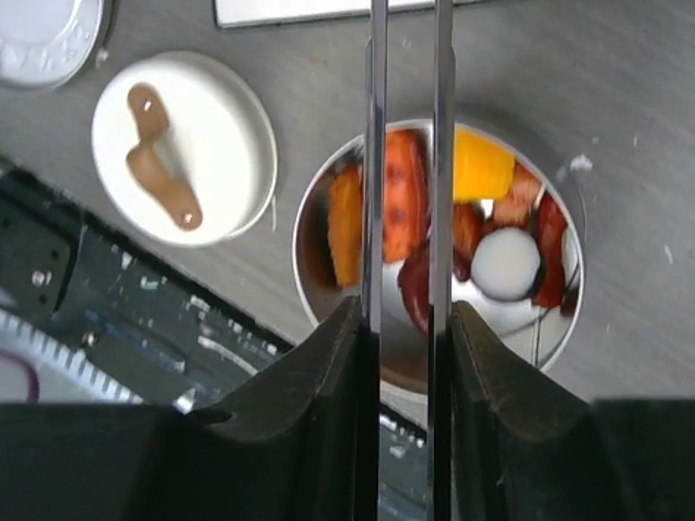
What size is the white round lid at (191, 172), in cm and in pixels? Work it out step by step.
True size ≈ 10.4 cm
Edges: (153, 57), (214, 241)
Size in pixels = √((214 − 153)² + (241 − 57)²) = 194 px
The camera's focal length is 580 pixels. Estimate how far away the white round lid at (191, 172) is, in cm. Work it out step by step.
Distance = focal length × true size ÷ size in pixels = 580 × 10.4 ÷ 194 = 31.1 cm
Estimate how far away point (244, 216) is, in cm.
32.5
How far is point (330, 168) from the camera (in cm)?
25.8
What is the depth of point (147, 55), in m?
0.326
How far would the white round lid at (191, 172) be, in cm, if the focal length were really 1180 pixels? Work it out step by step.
Distance = focal length × true size ÷ size in pixels = 1180 × 10.4 ÷ 194 = 63.3 cm
